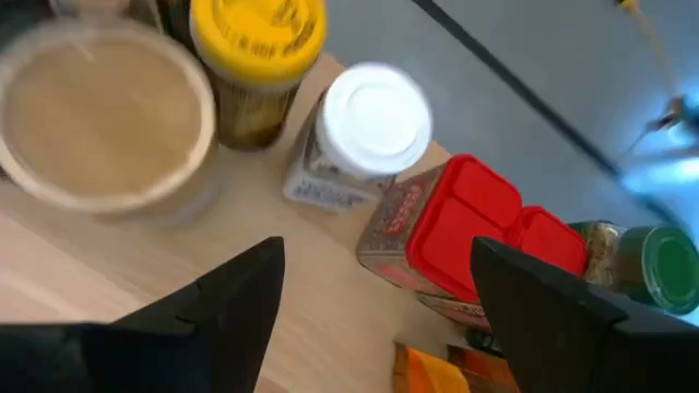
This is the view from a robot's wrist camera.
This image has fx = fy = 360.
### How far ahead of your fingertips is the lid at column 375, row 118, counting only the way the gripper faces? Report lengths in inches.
2

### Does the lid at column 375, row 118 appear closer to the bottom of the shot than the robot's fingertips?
no

